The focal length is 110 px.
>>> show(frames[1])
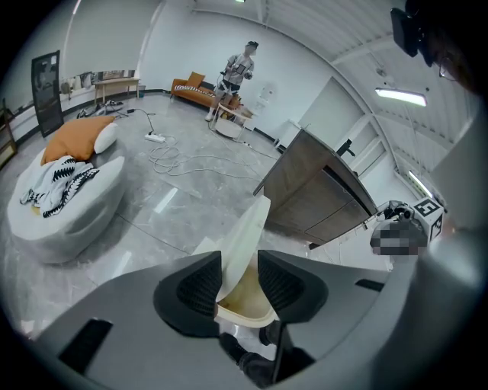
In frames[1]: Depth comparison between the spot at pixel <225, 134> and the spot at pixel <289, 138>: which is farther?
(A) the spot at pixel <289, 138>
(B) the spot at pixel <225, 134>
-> (A)
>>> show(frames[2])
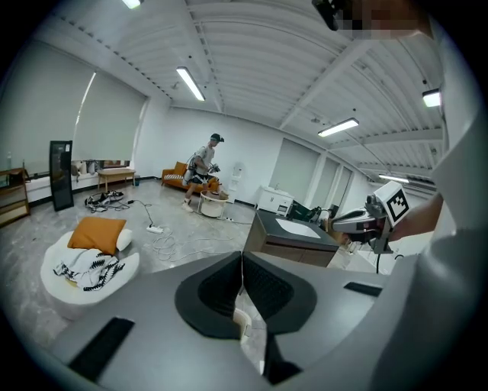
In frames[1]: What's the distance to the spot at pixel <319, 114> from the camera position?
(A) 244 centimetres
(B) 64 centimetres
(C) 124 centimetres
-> (A)
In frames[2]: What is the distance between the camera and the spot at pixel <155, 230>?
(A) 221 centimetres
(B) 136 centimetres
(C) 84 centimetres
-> (B)
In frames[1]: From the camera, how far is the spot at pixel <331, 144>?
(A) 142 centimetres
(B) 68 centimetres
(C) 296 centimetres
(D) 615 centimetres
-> (C)
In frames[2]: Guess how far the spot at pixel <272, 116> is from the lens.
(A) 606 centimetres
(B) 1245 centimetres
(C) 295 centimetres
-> (C)
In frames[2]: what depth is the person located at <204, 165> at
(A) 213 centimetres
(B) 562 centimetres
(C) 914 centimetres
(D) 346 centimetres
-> (A)
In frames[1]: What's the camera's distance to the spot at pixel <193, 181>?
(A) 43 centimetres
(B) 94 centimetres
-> (B)
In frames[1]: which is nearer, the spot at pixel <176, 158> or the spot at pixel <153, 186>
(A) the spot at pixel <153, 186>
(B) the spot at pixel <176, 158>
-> (A)
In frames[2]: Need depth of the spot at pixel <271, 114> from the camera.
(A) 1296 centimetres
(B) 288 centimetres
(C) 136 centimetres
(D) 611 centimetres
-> (B)
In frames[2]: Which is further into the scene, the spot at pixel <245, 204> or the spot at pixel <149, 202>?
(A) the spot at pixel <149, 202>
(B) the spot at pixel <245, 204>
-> (B)
